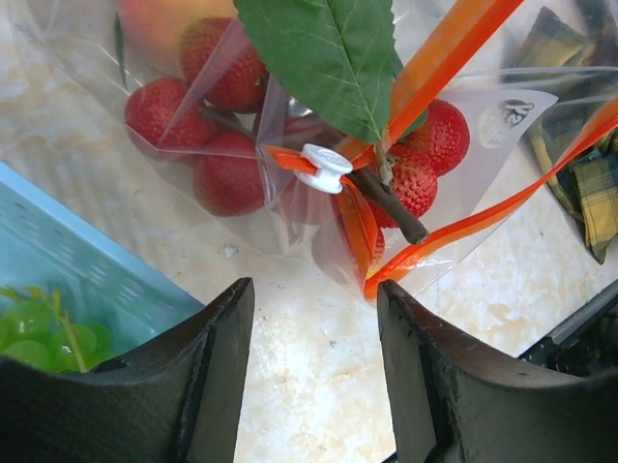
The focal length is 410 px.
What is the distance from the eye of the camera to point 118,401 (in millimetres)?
50

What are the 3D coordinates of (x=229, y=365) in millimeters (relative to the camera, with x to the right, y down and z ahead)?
(-22, 37, 111)

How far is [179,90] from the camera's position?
172mm

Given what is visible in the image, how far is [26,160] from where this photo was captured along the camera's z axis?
0.20 meters

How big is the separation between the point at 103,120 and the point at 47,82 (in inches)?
1.27

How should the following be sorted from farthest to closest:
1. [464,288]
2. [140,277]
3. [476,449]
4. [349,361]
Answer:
[464,288] > [349,361] > [140,277] > [476,449]

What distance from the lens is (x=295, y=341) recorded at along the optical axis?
0.25 metres

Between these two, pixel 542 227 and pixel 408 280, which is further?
pixel 542 227

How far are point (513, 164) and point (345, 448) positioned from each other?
30.7cm

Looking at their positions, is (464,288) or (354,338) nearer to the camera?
(354,338)

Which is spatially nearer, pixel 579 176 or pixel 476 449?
pixel 476 449

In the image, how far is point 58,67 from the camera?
221mm

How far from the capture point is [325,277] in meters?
0.27

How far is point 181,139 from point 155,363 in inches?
4.62

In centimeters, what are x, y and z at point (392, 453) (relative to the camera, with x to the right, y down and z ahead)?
(5.6, 14.9, 26.6)

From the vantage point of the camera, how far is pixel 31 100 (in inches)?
8.31

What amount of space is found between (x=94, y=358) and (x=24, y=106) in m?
0.14

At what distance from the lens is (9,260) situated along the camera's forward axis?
19.0 cm

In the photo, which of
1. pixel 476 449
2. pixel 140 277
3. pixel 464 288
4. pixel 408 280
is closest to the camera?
pixel 476 449

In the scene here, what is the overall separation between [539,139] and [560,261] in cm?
12.5

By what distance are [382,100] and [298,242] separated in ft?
0.52

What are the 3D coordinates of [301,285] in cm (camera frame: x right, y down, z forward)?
(-0.5, 3.5, 26.2)

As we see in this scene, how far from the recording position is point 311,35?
0.11m
